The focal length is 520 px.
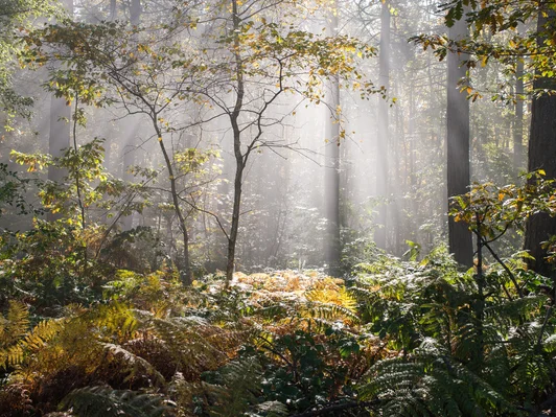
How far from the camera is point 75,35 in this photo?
787 centimetres

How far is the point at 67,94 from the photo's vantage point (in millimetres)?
8553

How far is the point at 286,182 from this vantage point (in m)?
26.1

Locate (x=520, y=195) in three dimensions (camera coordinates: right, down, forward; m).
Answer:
(2.10, -0.11, 4.46)

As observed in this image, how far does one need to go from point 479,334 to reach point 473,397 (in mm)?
587

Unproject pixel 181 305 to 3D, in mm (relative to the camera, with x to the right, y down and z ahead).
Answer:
(-819, 824, 4390)

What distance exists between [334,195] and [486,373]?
48.1 feet

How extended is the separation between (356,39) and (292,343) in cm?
515

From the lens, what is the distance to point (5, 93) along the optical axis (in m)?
12.6

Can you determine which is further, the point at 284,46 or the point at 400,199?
the point at 400,199

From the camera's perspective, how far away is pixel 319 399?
117 inches

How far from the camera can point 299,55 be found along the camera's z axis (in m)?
7.26

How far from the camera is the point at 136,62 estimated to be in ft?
27.8

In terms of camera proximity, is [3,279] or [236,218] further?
[236,218]

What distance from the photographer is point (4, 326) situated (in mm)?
3746

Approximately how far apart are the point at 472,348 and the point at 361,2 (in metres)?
22.0

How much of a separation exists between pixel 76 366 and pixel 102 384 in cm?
35

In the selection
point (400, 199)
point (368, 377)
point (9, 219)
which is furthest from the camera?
point (400, 199)

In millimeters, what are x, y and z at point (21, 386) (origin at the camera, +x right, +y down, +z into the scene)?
(-1489, 1031, 3012)

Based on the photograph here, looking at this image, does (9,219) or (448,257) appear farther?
(9,219)

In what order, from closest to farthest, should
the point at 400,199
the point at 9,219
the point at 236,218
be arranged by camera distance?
the point at 236,218 → the point at 9,219 → the point at 400,199

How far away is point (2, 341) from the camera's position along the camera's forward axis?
12.0ft

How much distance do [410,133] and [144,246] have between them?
31769mm
